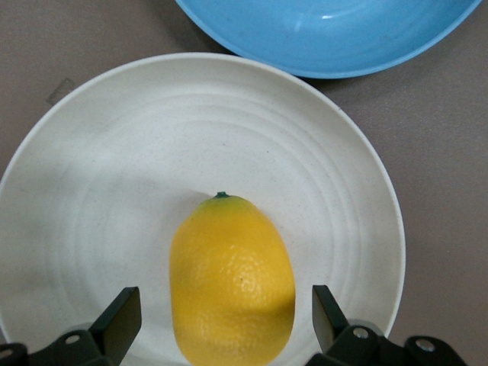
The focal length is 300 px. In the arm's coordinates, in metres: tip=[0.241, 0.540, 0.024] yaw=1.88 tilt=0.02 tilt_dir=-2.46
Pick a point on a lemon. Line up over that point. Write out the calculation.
Lemon: at (232, 274)
Going straight down, the gripper lands at: (226, 291)
Offset right in the picture ~ 0.004 m
Offset up in the picture ~ 0.024 m
Picture right, in the arm's axes = (cos(yaw), sin(yaw)) = (cos(1.88), sin(1.88)) = (-0.304, 0.953)
Picture up, in the arm's axes = (-sin(yaw), cos(yaw)) = (-0.953, -0.304)
Move = offset right * picture right + offset up * picture up = 0.004 * (-0.304, 0.953) + 0.024 * (-0.953, -0.304) = (-0.024, -0.003) m
Target = tip + move = (0.241, 0.540) + (-0.024, -0.003) = (0.217, 0.537) m
Distance to move = sqrt((-0.024)**2 + (-0.003)**2) = 0.024 m
Lined up already (within 0.02 m)? 0.024 >= 0.02, so no
